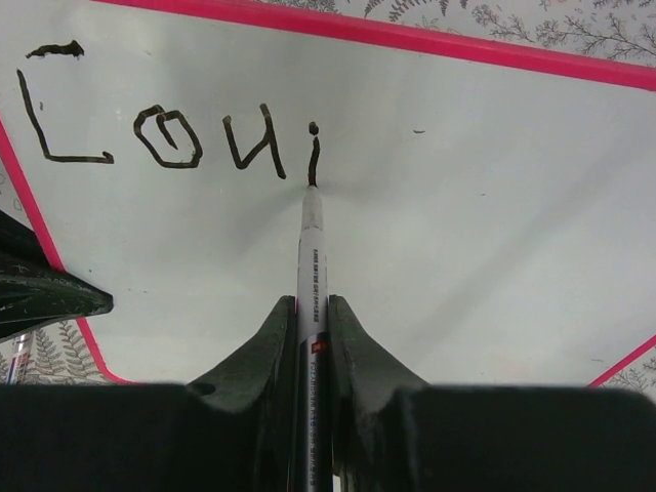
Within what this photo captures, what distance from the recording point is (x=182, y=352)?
0.284m

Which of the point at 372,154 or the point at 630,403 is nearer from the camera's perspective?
the point at 630,403

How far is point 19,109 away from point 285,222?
4.35 inches

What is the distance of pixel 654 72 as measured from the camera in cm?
15.1

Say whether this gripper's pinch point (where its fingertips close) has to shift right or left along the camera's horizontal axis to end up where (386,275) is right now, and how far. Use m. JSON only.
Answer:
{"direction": "right", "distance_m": 0.035}

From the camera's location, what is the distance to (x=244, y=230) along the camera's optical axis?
20.3 centimetres

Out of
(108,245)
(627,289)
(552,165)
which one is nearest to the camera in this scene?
(552,165)

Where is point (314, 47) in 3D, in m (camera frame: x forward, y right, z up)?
(0.143, -0.005, 0.064)

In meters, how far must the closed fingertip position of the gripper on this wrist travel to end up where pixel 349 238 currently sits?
0.063

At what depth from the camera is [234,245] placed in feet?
0.693

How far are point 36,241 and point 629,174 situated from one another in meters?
0.274

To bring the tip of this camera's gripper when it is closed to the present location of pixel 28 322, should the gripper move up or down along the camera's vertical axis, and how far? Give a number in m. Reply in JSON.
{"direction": "down", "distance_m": 0.021}

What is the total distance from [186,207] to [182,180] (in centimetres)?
1.5

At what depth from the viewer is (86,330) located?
0.269 metres

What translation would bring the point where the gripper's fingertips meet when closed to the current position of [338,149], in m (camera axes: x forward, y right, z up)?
(0.022, 0.009, 0.057)

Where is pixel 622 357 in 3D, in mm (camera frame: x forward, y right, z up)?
(285, 188, -71)

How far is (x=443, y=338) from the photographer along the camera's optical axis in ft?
0.883

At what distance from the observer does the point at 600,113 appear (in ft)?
0.520

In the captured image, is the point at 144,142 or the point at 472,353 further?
the point at 472,353

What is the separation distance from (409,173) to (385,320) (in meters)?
0.104

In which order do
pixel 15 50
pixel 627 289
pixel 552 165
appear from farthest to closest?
pixel 627 289
pixel 552 165
pixel 15 50

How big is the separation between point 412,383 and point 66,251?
20.3cm

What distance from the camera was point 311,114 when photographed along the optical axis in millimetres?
160

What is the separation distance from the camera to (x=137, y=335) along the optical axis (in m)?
0.272

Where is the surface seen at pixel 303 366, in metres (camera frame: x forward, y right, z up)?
(0.109, -0.006, -0.030)

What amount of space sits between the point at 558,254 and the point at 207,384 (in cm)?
19.3

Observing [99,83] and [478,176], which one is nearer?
[99,83]
